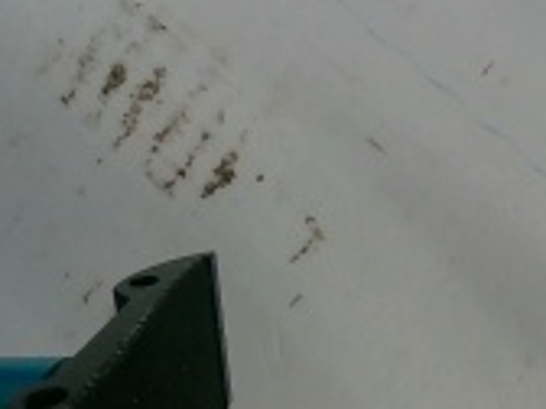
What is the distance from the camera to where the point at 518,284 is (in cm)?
19.3

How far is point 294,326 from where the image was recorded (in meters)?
0.213

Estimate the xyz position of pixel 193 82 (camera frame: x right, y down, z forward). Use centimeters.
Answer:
(-2.3, -3.7, 22.7)

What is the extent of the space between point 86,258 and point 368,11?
11.5cm

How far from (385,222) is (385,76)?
0.142 ft

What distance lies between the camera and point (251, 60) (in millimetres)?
221

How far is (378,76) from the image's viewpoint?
0.209 meters

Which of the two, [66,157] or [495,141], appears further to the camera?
[66,157]

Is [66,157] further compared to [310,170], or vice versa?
[66,157]

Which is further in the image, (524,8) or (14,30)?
(14,30)

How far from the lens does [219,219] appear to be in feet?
0.727

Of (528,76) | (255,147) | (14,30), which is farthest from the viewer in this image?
(14,30)

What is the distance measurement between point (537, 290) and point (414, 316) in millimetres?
37

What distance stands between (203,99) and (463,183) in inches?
3.26

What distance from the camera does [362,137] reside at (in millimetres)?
210

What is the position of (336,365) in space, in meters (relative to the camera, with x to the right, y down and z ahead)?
(0.019, 0.048, 0.208)

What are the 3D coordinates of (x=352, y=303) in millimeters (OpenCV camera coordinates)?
(24, 29, 208)

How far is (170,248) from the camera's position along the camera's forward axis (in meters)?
0.226

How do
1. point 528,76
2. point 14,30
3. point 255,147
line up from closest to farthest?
point 528,76
point 255,147
point 14,30

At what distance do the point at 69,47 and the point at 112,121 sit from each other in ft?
0.090

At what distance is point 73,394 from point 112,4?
186 mm

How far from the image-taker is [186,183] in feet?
0.739

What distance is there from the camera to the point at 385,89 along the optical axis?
20.9cm
